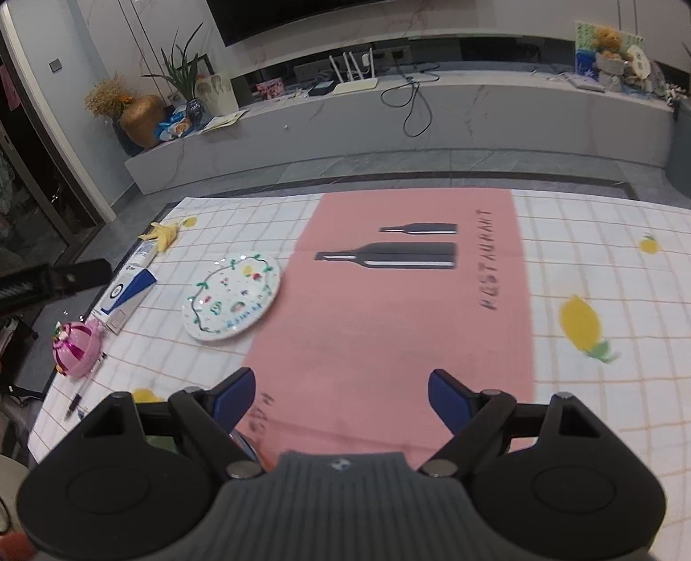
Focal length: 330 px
- Where along the depth axis is the pink placemat at x=392, y=315, counting from the camera? (Use 'NOT_FOUND' if it's out of view.)
- 31.9 cm
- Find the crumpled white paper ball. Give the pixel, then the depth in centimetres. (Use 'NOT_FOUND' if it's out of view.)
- NOT_FOUND
